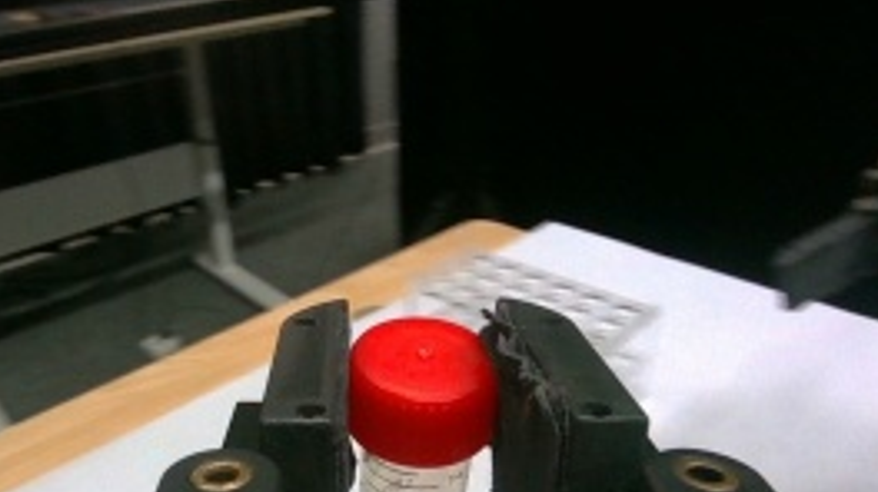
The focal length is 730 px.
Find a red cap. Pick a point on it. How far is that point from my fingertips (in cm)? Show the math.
Where the fingertips would meet: at (414, 388), depth: about 11.4 cm
Red cap: at (424, 397), depth: about 8.8 cm
Ahead = object depth - fingertip depth = 8.8 - 11.4 = -2.6 cm
Right of the fingertips: about -0.1 cm
Down from the fingertips: about -0.1 cm
Total distance = sqrt(ahead^2 + right^2 + down^2) = sqrt((-2.6)^2 + (-0.1)^2 + (-0.1)^2) = 2.6 cm
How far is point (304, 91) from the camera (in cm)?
257.1
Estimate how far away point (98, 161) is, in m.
2.105
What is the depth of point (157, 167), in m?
1.871
